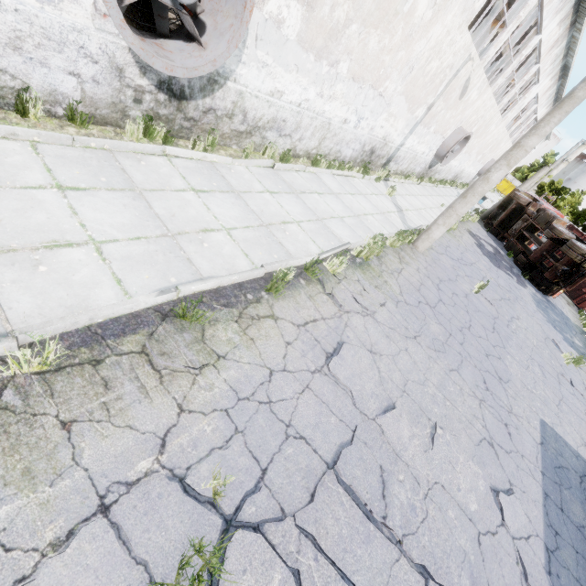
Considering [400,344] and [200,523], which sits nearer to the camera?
[200,523]

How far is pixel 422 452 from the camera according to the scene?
13.0 ft

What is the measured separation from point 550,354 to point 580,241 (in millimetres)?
9992

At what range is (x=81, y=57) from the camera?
14.0ft

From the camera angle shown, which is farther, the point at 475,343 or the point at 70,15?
the point at 475,343

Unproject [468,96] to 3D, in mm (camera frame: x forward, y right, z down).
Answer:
(14156, 8472, -9489)

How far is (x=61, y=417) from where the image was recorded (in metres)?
2.33

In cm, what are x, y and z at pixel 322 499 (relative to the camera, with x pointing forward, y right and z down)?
(292, 30, 206)

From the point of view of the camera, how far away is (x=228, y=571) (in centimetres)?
218

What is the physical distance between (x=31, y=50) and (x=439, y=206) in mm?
17605

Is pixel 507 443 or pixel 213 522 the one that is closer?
pixel 213 522

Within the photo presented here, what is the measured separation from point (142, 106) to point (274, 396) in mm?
5526

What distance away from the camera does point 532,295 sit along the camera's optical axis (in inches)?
559

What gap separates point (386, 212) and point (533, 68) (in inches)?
648

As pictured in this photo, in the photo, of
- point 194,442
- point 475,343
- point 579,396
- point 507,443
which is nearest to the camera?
point 194,442

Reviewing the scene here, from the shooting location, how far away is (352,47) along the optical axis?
7297 mm

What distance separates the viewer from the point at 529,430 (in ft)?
19.4

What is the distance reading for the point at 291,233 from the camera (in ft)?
19.9

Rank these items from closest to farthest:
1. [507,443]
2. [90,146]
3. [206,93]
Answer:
1. [90,146]
2. [507,443]
3. [206,93]

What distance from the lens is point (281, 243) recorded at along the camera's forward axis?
223 inches

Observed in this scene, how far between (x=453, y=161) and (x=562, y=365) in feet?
56.5

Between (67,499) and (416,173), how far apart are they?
2054 cm

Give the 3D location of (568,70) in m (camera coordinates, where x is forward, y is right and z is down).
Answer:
(21.16, 19.87, -16.03)
